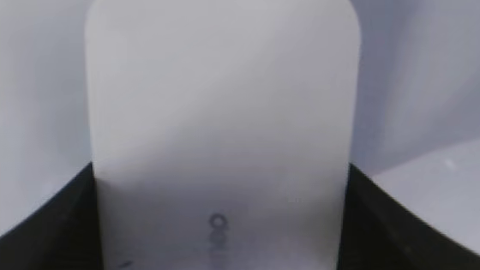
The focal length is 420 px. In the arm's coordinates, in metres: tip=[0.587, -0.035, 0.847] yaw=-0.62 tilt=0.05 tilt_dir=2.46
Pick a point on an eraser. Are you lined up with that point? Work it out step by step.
Eraser: pixel (220, 104)
Where the gripper would land: (218, 184)
Offset right in the image ~ 0.000 m
Offset up in the image ~ 0.031 m
Image right, in the arm's axes = (cos(yaw), sin(yaw)) = (cos(-0.62), sin(-0.62)) = (0.814, -0.581)
Image up, in the arm's axes = (-sin(yaw), cos(yaw)) = (0.581, 0.814)
Move = offset right * image right + offset up * image up = 0.000 * (0.814, -0.581) + 0.031 * (0.581, 0.814) = (0.018, 0.025) m
New position = tip + move = (0.587, -0.035) + (0.018, 0.025) = (0.605, -0.010) m
Distance to move = sqrt(0.018**2 + 0.025**2) = 0.031 m
Lined up (within 0.02 m)? 0.031 >= 0.02, so no
